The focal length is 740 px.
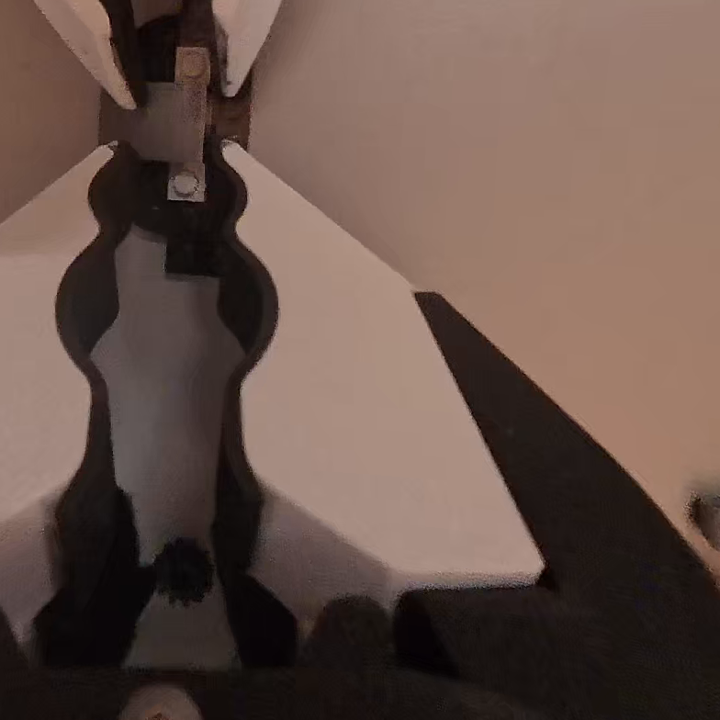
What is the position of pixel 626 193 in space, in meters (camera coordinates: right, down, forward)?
(0.051, -0.035, 0.162)

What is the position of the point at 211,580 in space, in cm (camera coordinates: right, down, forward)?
(-3.4, 4.6, 16.7)

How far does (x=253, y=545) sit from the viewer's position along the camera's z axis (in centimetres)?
7.8

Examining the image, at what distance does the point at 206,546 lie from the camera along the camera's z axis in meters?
0.171

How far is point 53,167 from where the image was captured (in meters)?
0.151

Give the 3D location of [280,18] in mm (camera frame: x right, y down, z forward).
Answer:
(-16, -72, 149)

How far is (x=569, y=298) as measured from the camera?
6.52 inches

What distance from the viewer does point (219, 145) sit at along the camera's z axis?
0.408 ft

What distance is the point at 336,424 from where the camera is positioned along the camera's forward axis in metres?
0.081

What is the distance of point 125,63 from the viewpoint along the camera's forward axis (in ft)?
0.398

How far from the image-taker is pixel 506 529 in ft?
0.250

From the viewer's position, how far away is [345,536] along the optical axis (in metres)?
0.072
